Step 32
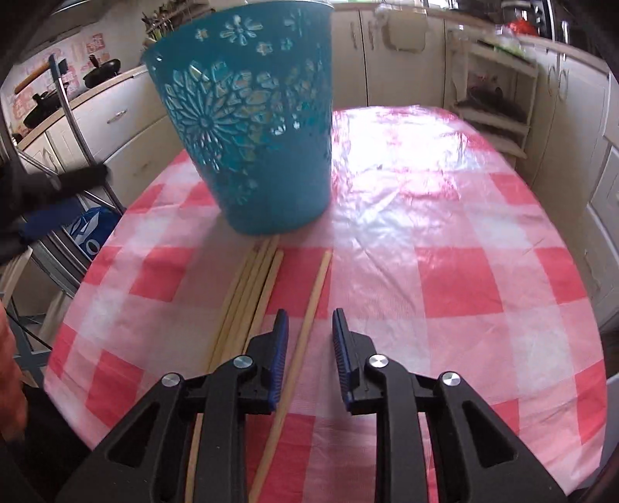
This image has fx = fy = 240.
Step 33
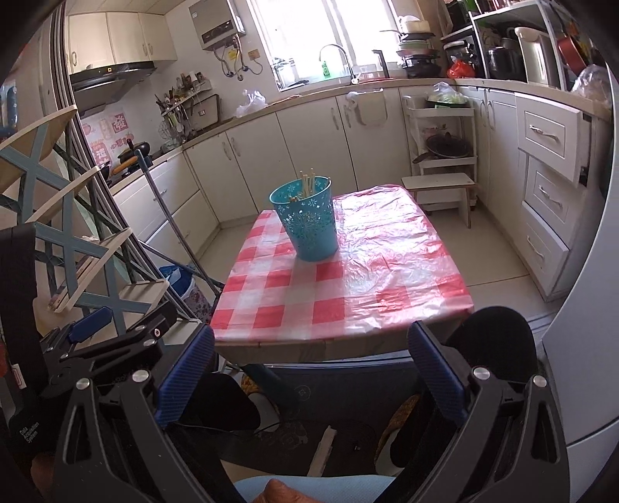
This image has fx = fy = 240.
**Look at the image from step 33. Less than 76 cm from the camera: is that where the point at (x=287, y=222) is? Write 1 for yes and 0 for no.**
1

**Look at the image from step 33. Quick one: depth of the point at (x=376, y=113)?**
107.5 cm.

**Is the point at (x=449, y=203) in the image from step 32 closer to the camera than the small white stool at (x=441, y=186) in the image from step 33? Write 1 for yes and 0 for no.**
1

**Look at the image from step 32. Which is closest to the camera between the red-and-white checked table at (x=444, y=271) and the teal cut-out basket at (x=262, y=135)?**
The teal cut-out basket.

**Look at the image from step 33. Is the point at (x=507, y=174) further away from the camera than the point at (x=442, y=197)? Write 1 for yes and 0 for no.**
0

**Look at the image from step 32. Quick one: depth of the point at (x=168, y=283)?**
16.4 cm.

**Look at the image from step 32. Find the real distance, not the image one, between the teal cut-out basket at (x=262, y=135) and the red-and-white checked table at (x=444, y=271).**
14.0 cm.

